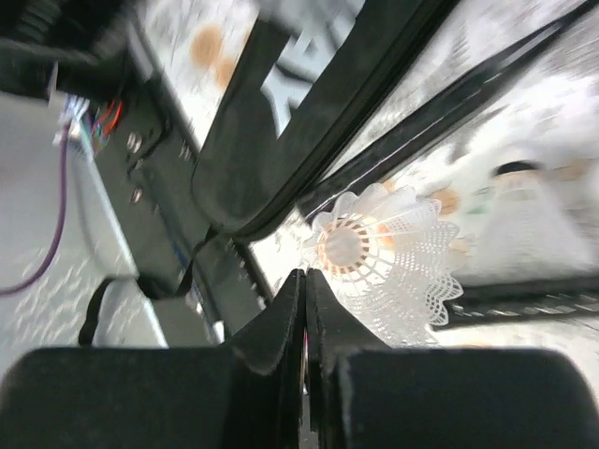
Input: Find out if the point at (475, 266) is farther than 110 millimetres from the camera
Output: Yep
Input: How much distance separates the camera from the point at (460, 253)? (Unit: mm)
Output: 267
Input: between the point at (407, 300) and the point at (499, 409) which is further from camera
Output: point at (407, 300)
Input: Which lies at the greater depth: the point at (564, 295) or the point at (386, 208)?
Output: point at (386, 208)
Input: What depth would a depth sensor at the camera report for the point at (386, 58)? (Unit: mm)
Output: 289
Input: So how far is the point at (386, 208) from the point at (407, 300)? (Unit: mm)
Output: 68
Input: Give me the direct distance from the point at (475, 266) to the point at (564, 295). (Unit: mm)
Output: 55
Input: Find the distance between the point at (460, 253) and the point at (499, 409). (Unit: mm)
Output: 255
